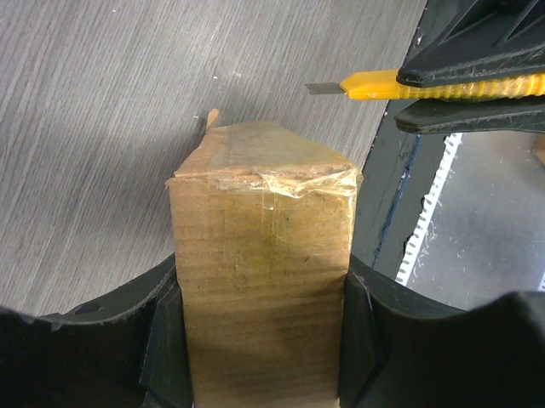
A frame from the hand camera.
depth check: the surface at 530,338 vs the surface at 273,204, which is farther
the surface at 273,204
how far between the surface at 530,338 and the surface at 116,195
24.8 cm
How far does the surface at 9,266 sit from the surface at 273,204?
21.6 cm
